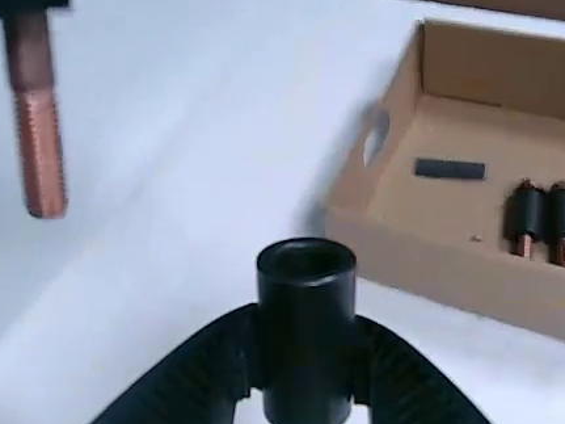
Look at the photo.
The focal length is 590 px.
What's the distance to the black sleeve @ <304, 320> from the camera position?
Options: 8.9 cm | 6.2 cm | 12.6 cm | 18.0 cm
12.6 cm
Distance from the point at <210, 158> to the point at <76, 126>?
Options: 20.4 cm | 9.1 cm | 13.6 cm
13.6 cm
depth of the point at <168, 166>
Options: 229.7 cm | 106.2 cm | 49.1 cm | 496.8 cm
49.1 cm
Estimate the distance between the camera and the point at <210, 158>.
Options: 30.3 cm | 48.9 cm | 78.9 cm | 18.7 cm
48.9 cm
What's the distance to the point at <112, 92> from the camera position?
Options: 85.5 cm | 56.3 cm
56.3 cm
